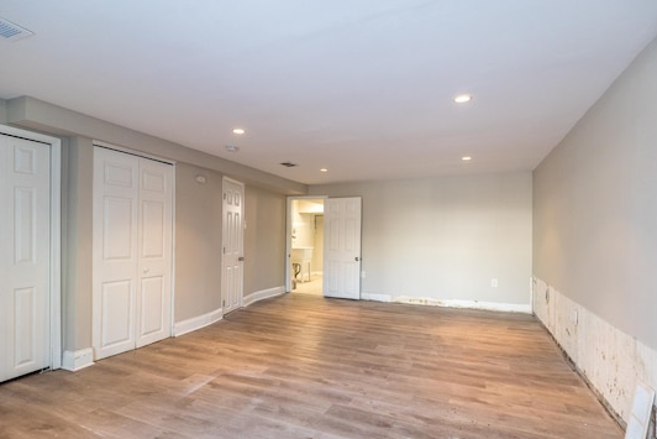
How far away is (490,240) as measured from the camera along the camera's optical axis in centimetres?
602

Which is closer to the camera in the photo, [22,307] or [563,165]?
[22,307]

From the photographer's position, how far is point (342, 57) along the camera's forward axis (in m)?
2.14

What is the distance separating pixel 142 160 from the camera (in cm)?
390

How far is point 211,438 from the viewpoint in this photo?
6.96 feet

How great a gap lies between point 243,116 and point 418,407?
113 inches

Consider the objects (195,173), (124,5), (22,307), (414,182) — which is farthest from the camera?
(414,182)

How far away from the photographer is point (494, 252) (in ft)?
19.6

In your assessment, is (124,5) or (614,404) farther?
(614,404)

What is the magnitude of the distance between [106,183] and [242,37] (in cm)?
250

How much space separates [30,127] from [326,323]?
407 centimetres

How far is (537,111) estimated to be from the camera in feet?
10.0

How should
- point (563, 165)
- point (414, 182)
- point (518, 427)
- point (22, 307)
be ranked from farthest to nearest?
point (414, 182) → point (563, 165) → point (22, 307) → point (518, 427)

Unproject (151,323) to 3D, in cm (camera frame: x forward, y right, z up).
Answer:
(397, -213, -125)

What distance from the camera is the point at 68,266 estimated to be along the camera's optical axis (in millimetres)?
3214

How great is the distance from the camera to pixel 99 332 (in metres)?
3.40

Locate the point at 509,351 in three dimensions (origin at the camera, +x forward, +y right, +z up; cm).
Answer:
(386, 206, -151)

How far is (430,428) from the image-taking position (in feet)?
7.51

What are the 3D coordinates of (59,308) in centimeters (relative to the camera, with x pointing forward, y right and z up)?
(318, -260, -87)

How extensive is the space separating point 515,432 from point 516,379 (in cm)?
100

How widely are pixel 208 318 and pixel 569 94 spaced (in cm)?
480

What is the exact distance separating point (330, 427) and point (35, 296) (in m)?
2.92

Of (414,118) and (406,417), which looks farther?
(414,118)
